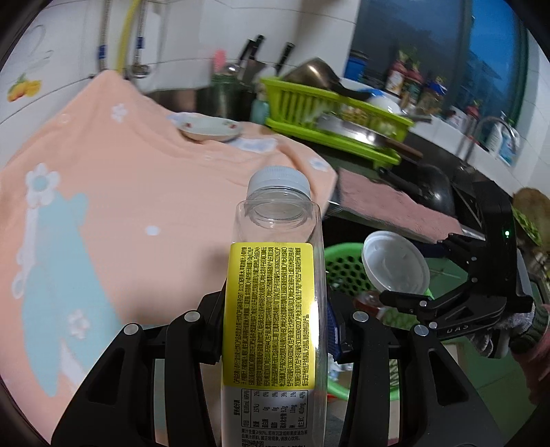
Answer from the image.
Out of the peach cloth at 138,193 and pixel 213,99, which is closer in?
A. the peach cloth at 138,193
B. pixel 213,99
A. the peach cloth at 138,193
what depth is the basket at 344,268 at
A. 37.9 cm
B. 82.1 cm
A. 37.9 cm
How far off is pixel 211,197 from whoever took this picture?
A. 33.1 cm
B. 57.0 cm
A. 33.1 cm
Depth of the green dish rack at 330,117 from the viewer?
A. 47.9 cm
B. 14.3 cm
C. 26.1 cm
D. 87.7 cm
A. 47.9 cm
Which object lies further away from the lens, pixel 233,192 or the lid at 395,265?
A. pixel 233,192
B. the lid at 395,265
A. pixel 233,192
